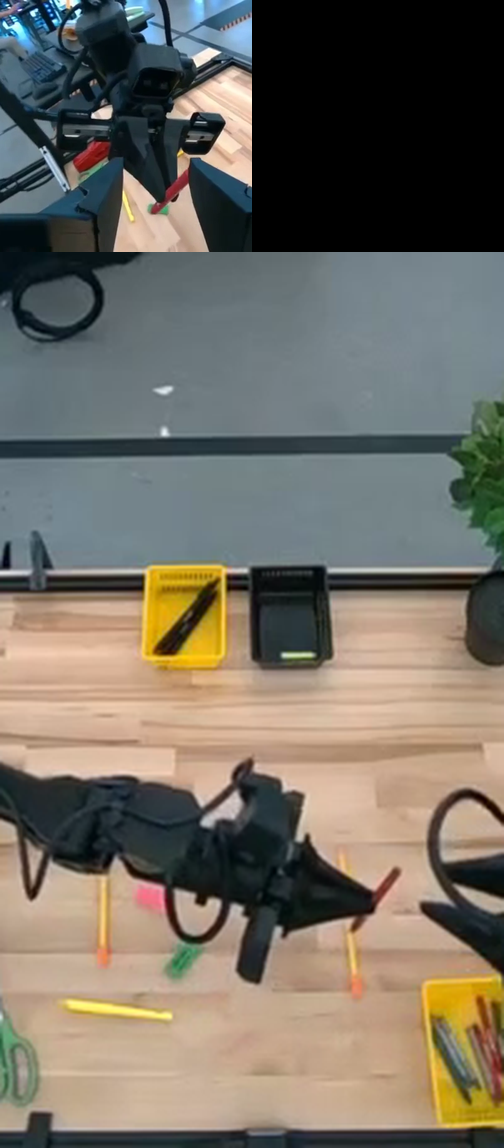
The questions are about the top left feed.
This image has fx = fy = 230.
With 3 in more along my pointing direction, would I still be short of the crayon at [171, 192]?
no
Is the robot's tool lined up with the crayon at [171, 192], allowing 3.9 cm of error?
no
